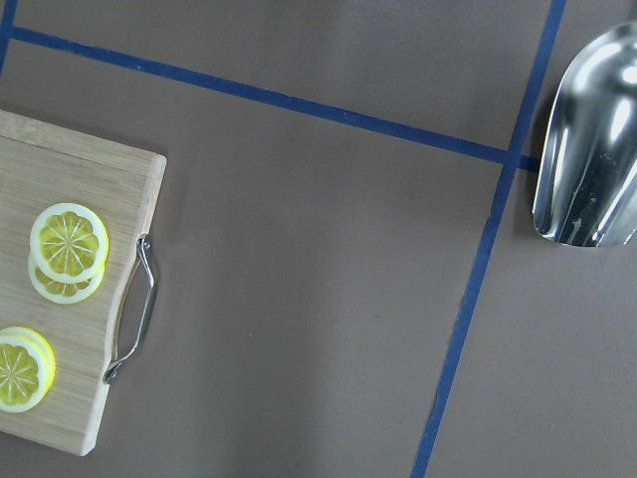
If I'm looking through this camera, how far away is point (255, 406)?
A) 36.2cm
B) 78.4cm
A) 36.2cm
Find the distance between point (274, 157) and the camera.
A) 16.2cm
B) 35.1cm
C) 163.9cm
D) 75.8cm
B) 35.1cm
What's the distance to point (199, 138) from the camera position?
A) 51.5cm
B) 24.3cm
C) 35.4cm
C) 35.4cm
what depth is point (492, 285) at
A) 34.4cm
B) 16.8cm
A) 34.4cm
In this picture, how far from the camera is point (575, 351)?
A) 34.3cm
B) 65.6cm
A) 34.3cm
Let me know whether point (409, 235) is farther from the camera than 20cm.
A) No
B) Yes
B) Yes
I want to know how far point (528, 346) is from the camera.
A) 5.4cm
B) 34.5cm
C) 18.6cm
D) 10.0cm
B) 34.5cm
